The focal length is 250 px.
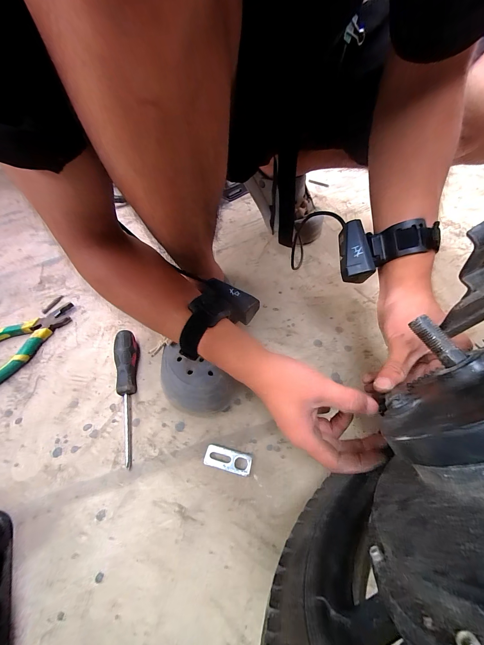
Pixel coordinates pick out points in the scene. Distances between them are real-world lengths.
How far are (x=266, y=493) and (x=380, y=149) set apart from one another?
41.3 cm

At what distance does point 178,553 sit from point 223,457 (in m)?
0.102

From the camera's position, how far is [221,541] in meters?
0.277

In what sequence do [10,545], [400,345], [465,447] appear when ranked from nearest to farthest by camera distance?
[465,447] < [400,345] < [10,545]

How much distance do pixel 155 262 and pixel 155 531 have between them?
11.87 inches

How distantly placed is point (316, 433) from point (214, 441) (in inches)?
6.10

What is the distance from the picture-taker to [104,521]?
293 millimetres

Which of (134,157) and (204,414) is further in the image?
(204,414)

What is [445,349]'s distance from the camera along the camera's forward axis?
16.0cm

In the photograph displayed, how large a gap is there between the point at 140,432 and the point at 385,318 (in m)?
0.340

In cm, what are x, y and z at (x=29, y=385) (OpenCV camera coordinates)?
(-32.9, 9.8, 39.1)

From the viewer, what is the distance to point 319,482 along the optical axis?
303 mm

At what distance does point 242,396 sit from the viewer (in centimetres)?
36.7

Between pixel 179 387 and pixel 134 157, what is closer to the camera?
pixel 134 157

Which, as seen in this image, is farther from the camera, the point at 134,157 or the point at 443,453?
the point at 134,157

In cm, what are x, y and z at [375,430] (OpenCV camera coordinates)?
(17.3, 14.0, 32.6)

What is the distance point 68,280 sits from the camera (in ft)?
1.740

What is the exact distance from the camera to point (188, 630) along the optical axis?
241 millimetres

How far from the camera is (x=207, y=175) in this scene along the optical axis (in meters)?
0.204

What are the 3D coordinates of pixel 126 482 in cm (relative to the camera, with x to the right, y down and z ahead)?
(-14.3, 19.9, 31.2)

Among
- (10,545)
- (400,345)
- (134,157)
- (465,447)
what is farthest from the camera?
(10,545)

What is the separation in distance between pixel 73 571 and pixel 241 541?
182 mm

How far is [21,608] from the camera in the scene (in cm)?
25.2
